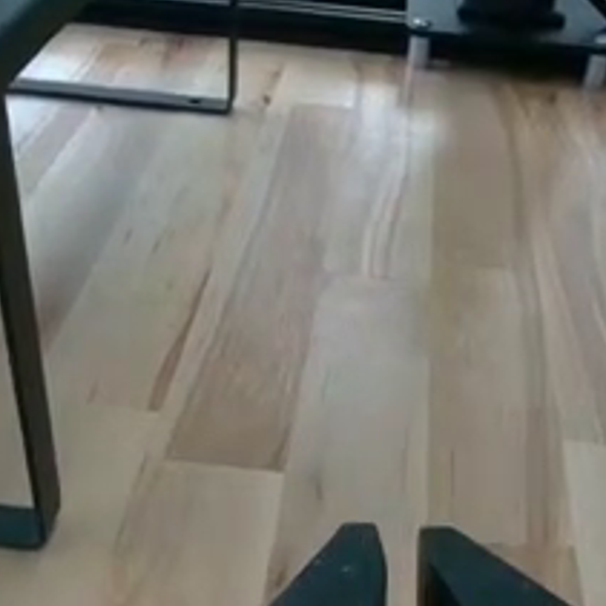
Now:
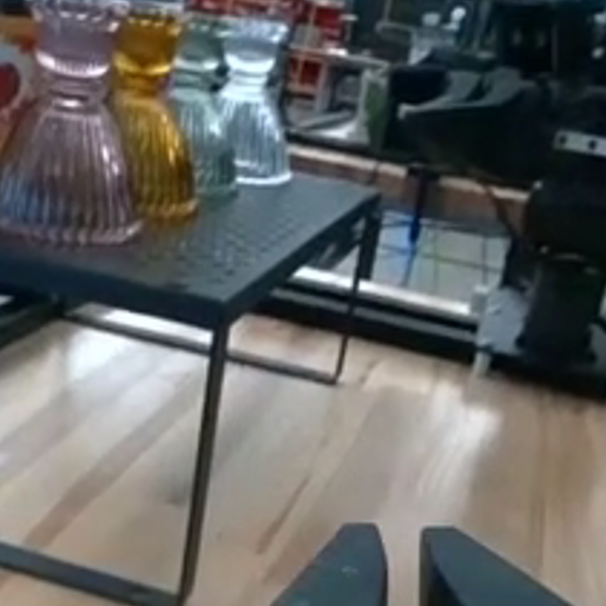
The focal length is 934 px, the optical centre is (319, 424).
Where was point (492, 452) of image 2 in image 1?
[450, 178]
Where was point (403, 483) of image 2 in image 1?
[342, 252]
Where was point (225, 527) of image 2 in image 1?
[101, 372]
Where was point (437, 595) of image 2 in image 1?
on the gripper
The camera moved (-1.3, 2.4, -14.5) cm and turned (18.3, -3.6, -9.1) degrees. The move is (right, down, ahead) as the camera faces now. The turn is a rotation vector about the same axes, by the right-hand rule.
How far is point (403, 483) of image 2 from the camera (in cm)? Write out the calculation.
Same point in image 1: (342, 252)
Lens distortion: small
With the camera's turn undone = (342, 252) rotated by (-18.3, 3.6, 9.1) degrees = (404, 562)
Disparity in y = 562 - 483 = 79 px
Pixels from centre = 562 - 424 = 138 px
Depth = (focal length * move down - pixels from centre * move ahead) / disparity = (934 * 2.4 - 138 * (-14.5)) / 79 = (2241.6 - (-2001)) / 79 = 4242.6 / 79 = 53.7 cm
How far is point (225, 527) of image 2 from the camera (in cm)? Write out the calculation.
Same point in image 1: (101, 372)
Lens distortion: small
With the camera's turn undone = (101, 372) rotated by (-18.3, 3.6, 9.1) degrees = (144, 643)
Disparity in y = 643 - 527 = 116 px
Pixels from centre = 643 - 424 = 219 px
Depth = (focal length * move down - pixels from centre * move ahead) / disparity = (934 * 2.4 - 219 * (-14.5)) / 116 = (2241.6 - (-3175.5)) / 116 = 5417.1 / 116 = 46.7 cm
